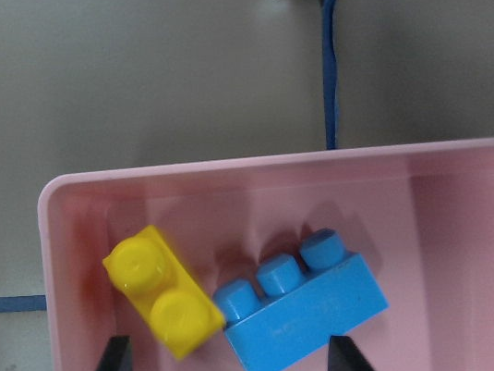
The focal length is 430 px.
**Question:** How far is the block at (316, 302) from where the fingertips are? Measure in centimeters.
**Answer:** 11.3

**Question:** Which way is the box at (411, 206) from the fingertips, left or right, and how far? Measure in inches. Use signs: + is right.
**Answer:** 5.2

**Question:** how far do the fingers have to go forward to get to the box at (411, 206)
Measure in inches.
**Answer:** 5.5

